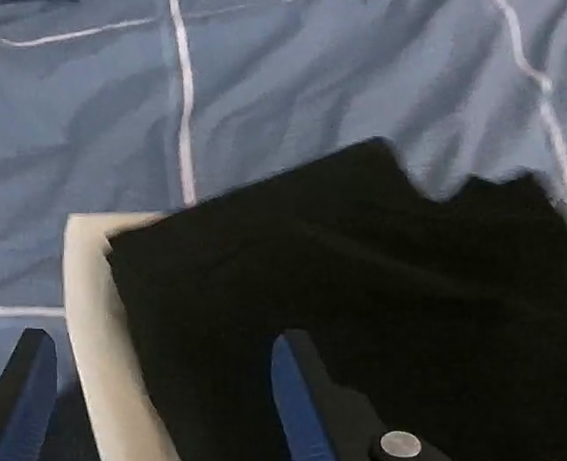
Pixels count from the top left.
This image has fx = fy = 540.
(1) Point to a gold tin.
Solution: not found
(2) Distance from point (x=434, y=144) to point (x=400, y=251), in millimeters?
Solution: 255 millimetres
